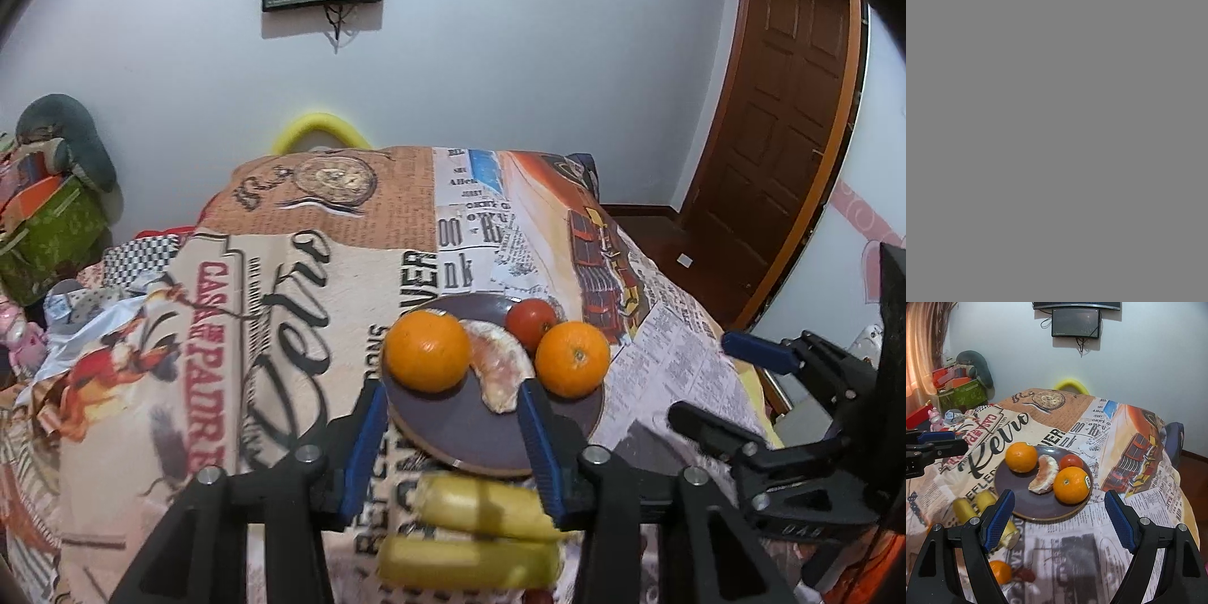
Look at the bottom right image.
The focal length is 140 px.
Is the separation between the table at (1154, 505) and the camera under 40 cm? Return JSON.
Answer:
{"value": true}
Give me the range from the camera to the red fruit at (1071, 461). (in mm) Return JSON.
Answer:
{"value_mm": 273}
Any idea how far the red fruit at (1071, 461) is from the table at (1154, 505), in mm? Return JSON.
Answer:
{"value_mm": 197}
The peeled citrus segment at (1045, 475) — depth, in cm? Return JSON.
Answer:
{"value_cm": 27.1}
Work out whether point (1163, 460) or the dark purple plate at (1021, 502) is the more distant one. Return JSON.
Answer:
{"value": "point (1163, 460)"}
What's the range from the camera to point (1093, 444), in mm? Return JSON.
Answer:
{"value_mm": 378}
